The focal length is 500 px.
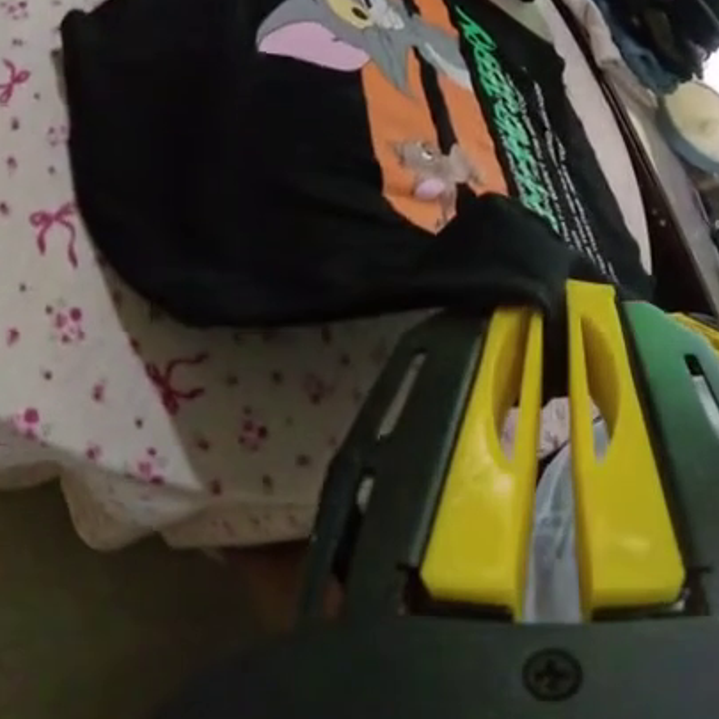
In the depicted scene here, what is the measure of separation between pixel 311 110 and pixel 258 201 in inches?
4.17

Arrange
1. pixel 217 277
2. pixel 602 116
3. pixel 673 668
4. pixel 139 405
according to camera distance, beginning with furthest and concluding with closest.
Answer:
pixel 602 116 > pixel 217 277 > pixel 139 405 > pixel 673 668

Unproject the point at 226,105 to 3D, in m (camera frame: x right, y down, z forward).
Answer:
(-0.098, -0.159, 0.311)

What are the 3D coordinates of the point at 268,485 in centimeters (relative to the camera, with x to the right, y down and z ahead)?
(-4.9, 6.4, 26.4)

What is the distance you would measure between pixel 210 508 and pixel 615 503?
0.227 m

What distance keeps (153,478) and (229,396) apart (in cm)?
5.8

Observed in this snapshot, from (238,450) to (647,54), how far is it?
3.952ft

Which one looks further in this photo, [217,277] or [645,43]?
[645,43]

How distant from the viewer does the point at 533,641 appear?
0.052 metres

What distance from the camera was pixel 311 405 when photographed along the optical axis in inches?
11.52

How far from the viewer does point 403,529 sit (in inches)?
2.89

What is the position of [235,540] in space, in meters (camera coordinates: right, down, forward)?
(-0.072, 0.096, 0.271)

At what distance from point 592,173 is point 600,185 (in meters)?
0.025

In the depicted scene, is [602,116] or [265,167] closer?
[265,167]

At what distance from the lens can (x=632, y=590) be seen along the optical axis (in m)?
0.057

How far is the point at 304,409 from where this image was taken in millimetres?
290

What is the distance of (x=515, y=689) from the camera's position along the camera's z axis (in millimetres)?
48

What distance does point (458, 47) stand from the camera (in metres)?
0.546

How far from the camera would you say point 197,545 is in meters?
0.273

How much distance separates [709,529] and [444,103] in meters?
0.518

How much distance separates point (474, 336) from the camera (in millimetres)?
101

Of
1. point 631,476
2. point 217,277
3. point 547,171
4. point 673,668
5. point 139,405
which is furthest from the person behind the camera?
point 547,171

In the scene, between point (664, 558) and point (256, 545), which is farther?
point (256, 545)
